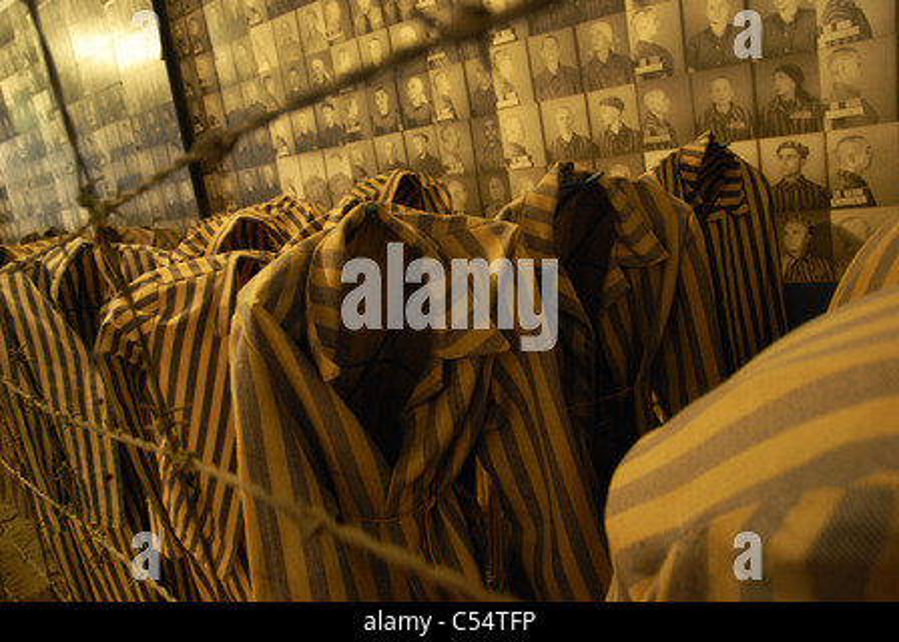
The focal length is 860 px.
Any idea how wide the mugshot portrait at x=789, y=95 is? 0.16 metres.
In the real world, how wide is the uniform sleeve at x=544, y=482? 0.16 metres.
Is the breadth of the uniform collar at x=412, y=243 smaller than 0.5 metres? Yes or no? Yes.
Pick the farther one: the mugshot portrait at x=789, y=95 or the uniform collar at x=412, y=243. The mugshot portrait.
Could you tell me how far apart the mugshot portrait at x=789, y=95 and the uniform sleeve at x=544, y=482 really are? 0.99 metres.
